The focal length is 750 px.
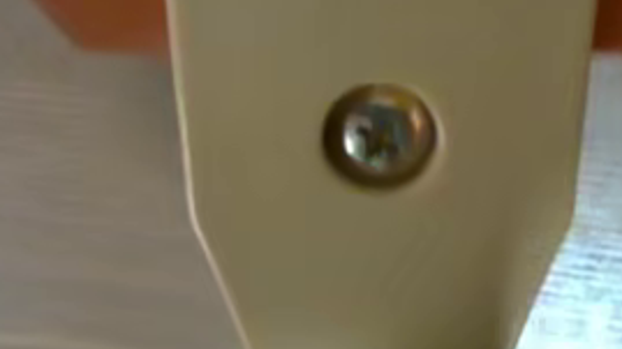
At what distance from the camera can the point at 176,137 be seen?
14.8cm

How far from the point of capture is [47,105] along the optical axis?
14.8 centimetres

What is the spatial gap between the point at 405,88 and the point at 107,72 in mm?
97

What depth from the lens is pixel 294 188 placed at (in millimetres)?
62

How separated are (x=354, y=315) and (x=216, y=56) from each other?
0.03 m

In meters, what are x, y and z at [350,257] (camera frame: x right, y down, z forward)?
(0.004, 0.007, 0.064)

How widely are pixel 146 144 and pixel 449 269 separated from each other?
0.10 metres

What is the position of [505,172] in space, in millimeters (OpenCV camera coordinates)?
(16, 0, 60)

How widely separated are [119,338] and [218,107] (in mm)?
123

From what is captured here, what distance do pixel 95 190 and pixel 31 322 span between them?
3.9 cm

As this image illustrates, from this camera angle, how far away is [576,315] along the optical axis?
0.16 m

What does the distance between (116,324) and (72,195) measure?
0.03 metres

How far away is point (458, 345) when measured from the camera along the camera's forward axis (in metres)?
0.07

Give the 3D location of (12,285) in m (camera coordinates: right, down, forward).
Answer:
(-0.064, 0.024, 0.167)

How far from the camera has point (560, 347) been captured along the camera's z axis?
0.524 feet

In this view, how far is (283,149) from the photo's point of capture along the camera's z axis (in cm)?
6.1

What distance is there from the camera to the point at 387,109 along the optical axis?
59mm

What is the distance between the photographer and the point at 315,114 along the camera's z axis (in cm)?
6.0
